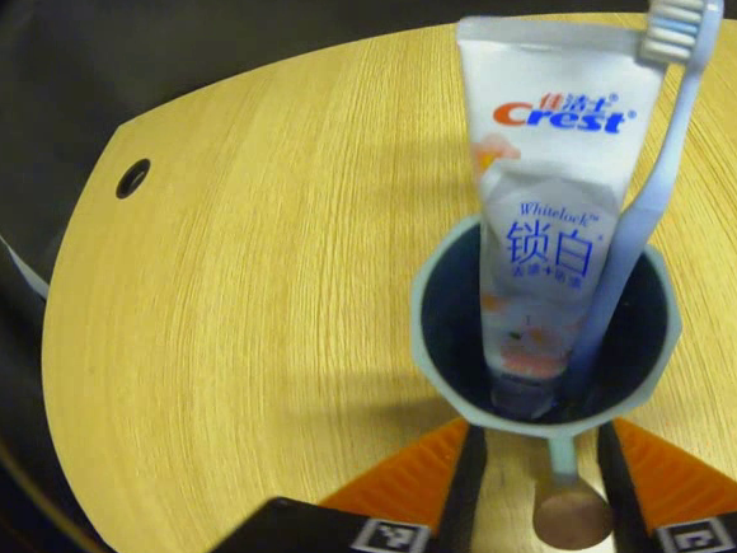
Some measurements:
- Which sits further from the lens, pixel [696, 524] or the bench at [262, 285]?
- The bench at [262, 285] is deeper.
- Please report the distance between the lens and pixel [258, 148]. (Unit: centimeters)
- Maybe 36.2 centimeters.
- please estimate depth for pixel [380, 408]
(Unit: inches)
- Pixel [380, 408] sits about 8.8 inches away.
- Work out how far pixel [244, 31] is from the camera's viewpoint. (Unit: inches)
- Roughly 14.6 inches from the viewpoint.
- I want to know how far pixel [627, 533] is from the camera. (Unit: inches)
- The depth is 2.7 inches.
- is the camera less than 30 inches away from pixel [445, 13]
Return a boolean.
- true
